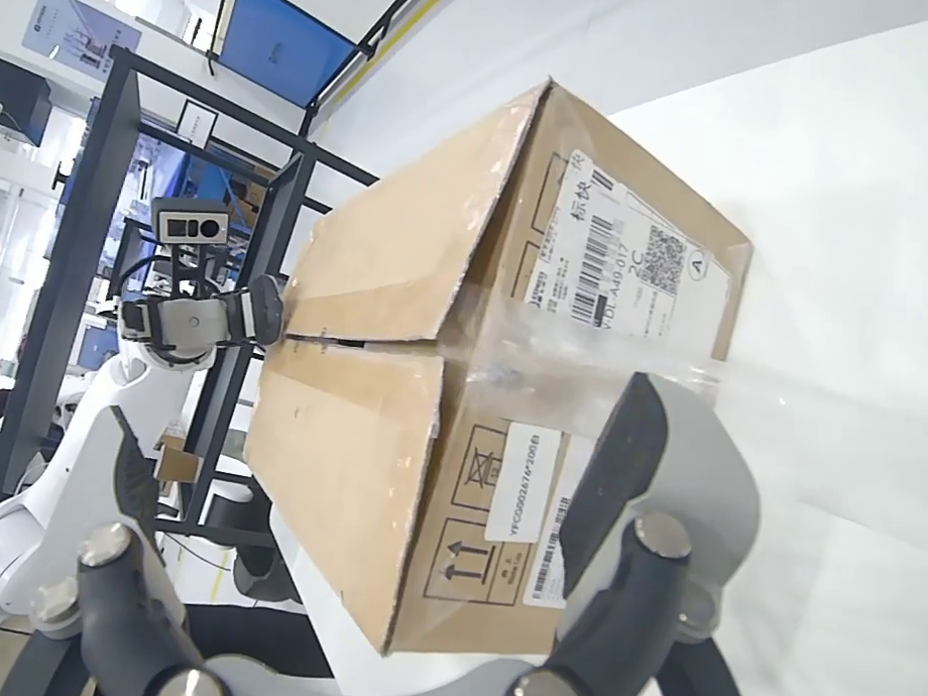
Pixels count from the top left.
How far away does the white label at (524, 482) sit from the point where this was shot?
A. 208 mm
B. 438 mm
A.
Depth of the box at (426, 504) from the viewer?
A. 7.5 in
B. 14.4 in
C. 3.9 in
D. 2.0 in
A.
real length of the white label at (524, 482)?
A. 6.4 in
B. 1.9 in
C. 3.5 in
B.
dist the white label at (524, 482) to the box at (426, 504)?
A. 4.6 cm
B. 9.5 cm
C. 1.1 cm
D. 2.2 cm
A.
